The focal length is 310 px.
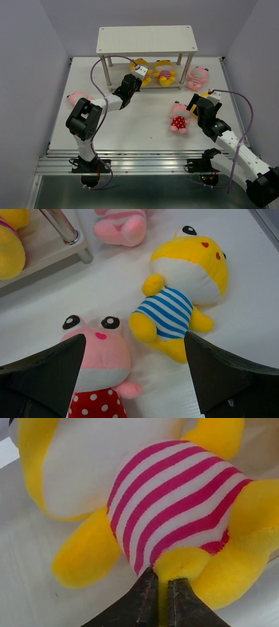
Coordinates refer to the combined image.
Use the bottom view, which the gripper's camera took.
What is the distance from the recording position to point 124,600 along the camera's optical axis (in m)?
0.102

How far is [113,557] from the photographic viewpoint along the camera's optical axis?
0.184 m

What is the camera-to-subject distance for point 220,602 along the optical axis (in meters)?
0.138

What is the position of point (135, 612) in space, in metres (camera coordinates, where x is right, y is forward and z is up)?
(-0.001, 0.090, -0.026)

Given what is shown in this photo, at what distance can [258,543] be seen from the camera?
0.432ft

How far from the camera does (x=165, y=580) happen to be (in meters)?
0.124

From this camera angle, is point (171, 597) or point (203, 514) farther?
point (203, 514)

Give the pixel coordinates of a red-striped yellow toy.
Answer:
(168, 504)

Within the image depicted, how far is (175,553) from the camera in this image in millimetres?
134

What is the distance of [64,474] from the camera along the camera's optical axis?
6.96 inches

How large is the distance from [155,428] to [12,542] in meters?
0.155

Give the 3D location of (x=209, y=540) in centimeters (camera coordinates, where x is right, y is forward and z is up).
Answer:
(3.2, 13.8, -0.8)

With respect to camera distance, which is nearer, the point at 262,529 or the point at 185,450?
the point at 262,529

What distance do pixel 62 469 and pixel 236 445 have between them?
10.2 centimetres

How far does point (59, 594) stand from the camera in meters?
0.230

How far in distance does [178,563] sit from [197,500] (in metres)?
0.033

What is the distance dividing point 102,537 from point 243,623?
0.456 feet

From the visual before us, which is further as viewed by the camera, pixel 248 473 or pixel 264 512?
pixel 248 473
